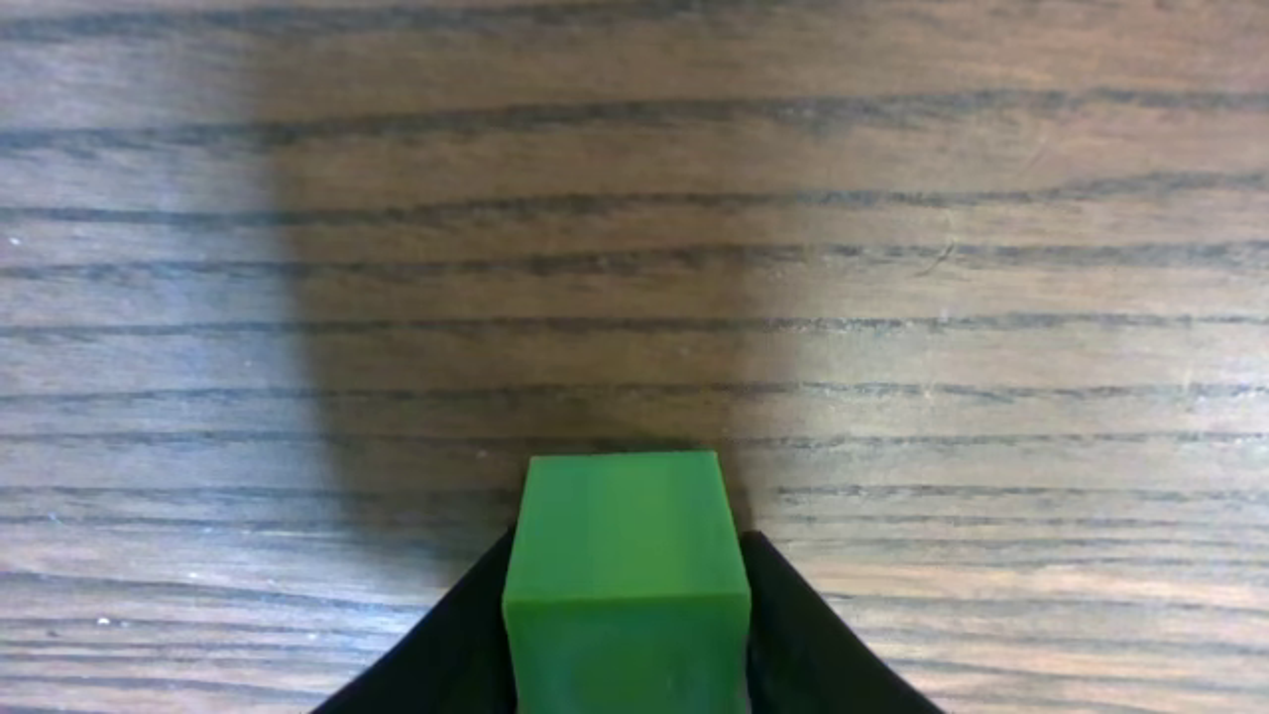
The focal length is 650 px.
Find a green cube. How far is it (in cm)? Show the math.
Pixel: (627, 586)
Edge pixels: (506, 583), (746, 583)
Span in the image = 746 - 506 = 240 px
Physical span ≈ 2.6 cm
Depth = focal length · physical span / span in the image = 650 · 2.6 / 240 = 7.0 cm
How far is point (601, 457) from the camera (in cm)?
9.1
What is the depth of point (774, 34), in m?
0.073
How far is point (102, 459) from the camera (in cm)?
9.2
